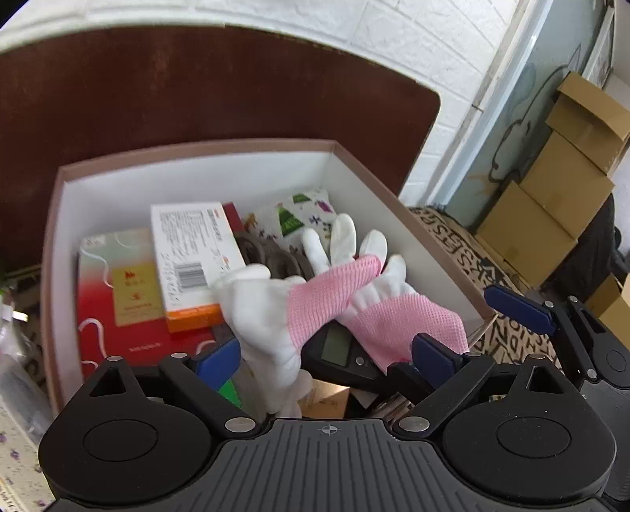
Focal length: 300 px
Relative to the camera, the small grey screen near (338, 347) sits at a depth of 21 centimetres.
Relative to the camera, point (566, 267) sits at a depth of 146 centimetres.
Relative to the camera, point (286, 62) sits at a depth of 25 centimetres.
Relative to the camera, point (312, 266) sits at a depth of 25 centimetres.
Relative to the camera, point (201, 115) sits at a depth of 24 centimetres.
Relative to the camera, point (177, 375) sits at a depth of 8 centimetres.
